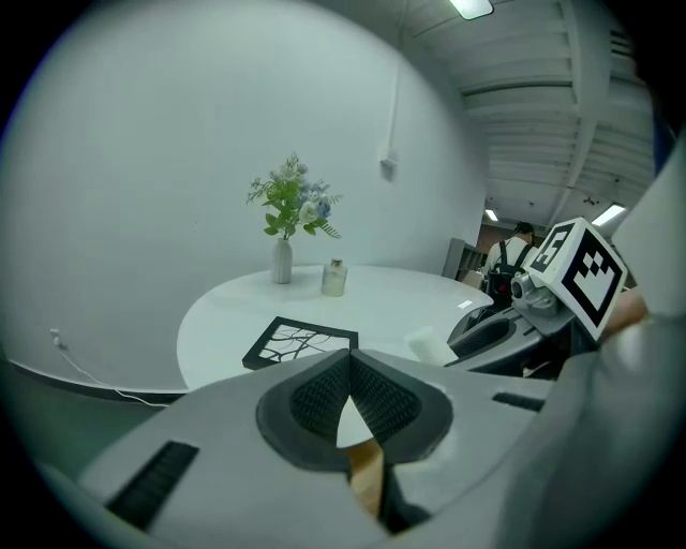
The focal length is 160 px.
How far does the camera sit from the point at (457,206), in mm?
1250 mm
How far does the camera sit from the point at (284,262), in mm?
438 mm
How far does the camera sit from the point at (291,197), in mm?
331 mm
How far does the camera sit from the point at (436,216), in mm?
1098 mm
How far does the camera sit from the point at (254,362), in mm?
177 mm
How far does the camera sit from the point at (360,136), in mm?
608 mm
